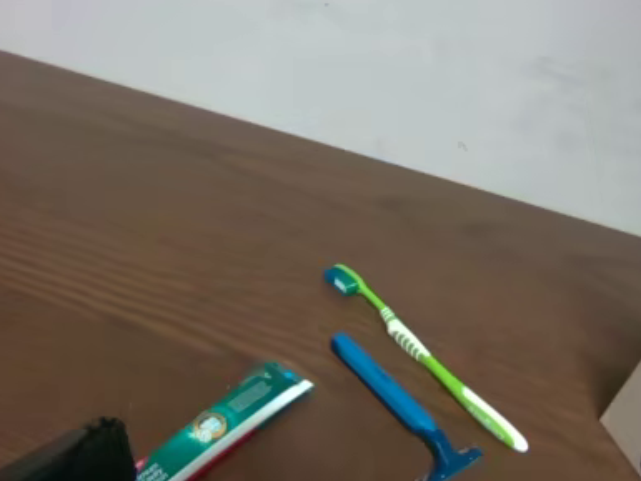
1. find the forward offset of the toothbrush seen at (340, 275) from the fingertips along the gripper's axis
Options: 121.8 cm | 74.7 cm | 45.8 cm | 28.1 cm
28.1 cm
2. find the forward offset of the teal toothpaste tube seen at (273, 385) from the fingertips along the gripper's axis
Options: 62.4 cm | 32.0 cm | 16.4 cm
16.4 cm
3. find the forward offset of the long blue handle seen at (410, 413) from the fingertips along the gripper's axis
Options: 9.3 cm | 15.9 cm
15.9 cm
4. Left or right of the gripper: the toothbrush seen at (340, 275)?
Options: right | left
left
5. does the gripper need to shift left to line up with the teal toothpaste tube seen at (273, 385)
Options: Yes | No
Yes
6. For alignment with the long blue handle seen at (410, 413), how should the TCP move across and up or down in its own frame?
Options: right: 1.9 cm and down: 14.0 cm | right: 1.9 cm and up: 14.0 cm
right: 1.9 cm and down: 14.0 cm
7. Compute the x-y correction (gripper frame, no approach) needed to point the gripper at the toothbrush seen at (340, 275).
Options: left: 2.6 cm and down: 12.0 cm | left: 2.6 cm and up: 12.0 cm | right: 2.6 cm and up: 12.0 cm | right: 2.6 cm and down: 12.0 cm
left: 2.6 cm and down: 12.0 cm
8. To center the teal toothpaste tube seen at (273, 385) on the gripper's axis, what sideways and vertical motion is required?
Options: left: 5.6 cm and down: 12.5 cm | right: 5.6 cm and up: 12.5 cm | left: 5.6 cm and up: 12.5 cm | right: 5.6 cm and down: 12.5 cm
left: 5.6 cm and down: 12.5 cm
